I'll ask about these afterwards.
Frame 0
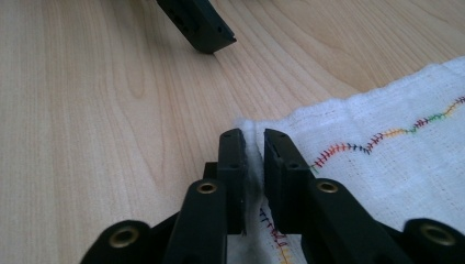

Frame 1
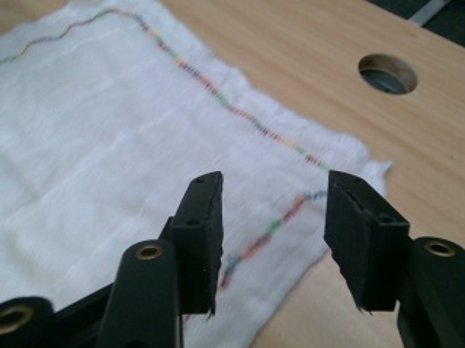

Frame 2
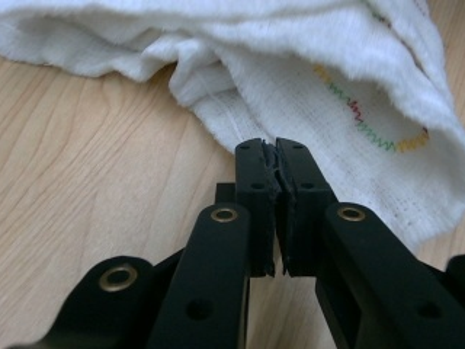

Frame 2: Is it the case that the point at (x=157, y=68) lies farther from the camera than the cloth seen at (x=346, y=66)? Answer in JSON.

{"result": true}

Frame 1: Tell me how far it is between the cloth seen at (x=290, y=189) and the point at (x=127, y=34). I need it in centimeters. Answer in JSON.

{"result_cm": 18.7}

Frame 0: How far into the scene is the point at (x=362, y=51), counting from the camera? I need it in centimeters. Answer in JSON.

{"result_cm": 15.7}

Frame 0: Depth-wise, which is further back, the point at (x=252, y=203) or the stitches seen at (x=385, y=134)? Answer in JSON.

{"result": "stitches seen at (x=385, y=134)"}

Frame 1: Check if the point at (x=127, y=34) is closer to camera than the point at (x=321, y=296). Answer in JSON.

{"result": false}

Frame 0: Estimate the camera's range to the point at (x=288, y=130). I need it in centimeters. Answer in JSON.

{"result_cm": 10.4}

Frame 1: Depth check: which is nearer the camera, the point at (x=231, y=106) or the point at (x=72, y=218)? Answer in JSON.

{"result": "point at (x=72, y=218)"}

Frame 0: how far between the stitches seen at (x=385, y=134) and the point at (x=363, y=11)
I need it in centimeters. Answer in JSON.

{"result_cm": 11.8}

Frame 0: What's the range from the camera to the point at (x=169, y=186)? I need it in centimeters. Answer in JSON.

{"result_cm": 10.6}

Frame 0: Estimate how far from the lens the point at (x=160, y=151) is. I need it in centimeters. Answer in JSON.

{"result_cm": 11.3}

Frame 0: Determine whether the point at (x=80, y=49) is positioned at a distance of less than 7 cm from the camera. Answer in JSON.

{"result": false}

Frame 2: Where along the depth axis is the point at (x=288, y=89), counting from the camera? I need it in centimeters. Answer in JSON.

{"result_cm": 10.2}

